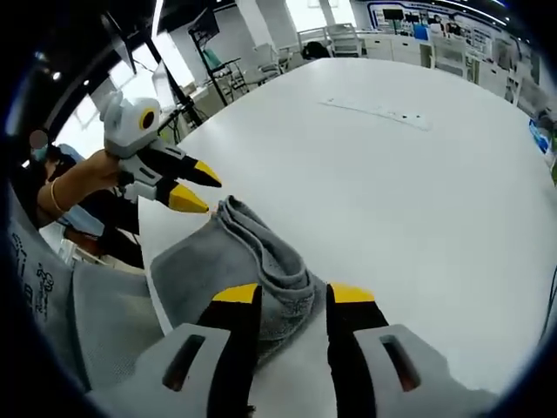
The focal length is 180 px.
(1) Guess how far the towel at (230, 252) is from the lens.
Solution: ~19.4 cm
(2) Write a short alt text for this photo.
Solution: Two yellow-tipped grippers work with a folded grey cloth on a white table in a bright office-like room.
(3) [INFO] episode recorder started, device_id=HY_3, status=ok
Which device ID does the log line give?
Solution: HY_3
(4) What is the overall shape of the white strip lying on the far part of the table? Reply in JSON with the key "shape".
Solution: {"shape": "long and narrow"}
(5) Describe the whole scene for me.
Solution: A fisheye view shows a gripper with yellow-tipped fingers over a grey cloth on a large white table, with a second, hand-held gripper reaching in from the left. A white strip lies farther back on the table. Behind it is a bright room with chairs, desks and screens.
